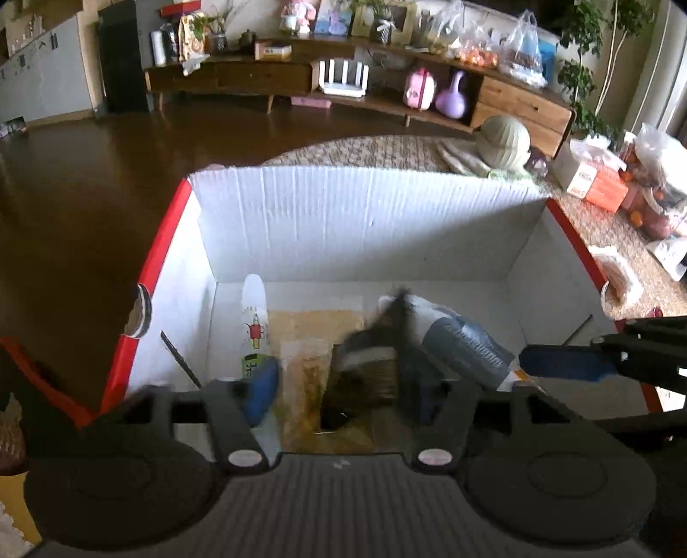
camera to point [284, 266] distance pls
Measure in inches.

The camera is 9.9 inches from point [284, 266].

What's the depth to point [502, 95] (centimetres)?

It's 121.4 centimetres away.

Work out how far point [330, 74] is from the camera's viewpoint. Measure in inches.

Its depth is about 58.4 inches.

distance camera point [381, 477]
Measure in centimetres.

Approximately 5.4 centimetres.

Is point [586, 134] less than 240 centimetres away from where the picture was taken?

yep

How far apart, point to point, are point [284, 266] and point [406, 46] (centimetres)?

159.3 centimetres or so.

